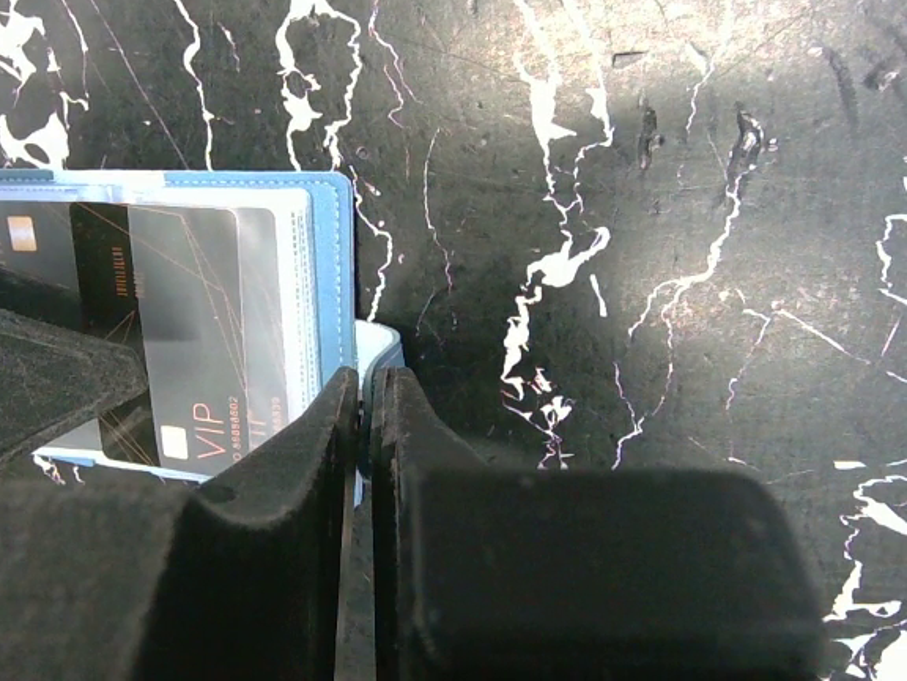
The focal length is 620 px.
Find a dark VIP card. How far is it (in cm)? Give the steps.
Pixel: (257, 224)
Edges: (244, 328), (282, 326)
Size in pixels = √((282 - 244)² + (328 - 326)²) = 38 px
Actual size ≈ 1.1 cm
Distance from the camera = focal length · actual size / size in pixels = 620 · 1.1 / 38 = 17.9 cm
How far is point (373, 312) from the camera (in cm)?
17.8
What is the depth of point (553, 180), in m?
0.15
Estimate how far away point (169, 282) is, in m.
0.18
